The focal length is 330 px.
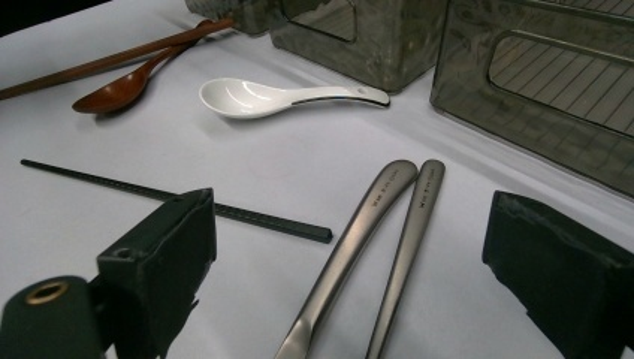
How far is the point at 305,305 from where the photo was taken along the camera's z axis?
0.458ft

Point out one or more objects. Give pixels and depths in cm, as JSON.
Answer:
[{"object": "white spoon", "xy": [262, 96], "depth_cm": 23.8}, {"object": "brown wooden spoon", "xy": [118, 90], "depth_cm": 27.0}]

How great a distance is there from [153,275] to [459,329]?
0.384ft

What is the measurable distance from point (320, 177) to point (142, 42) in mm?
305

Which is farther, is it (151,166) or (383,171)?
(151,166)

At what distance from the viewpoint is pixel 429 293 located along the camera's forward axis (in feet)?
0.46

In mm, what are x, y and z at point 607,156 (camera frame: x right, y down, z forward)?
(141, -11, 156)

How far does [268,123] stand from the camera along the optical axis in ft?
0.77

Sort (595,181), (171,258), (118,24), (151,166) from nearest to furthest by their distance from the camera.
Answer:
(171,258), (595,181), (151,166), (118,24)

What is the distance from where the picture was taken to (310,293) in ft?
0.47

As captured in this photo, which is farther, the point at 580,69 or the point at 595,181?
the point at 580,69

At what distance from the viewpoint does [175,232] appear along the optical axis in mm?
69

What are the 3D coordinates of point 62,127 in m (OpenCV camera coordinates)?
(-0.211, -0.043, 0.268)

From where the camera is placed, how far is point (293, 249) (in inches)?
6.40

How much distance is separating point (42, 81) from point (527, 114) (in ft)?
1.36

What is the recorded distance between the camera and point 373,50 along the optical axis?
0.22 metres

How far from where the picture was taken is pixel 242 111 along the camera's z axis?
0.23 m

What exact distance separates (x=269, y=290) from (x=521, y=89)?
0.689 ft
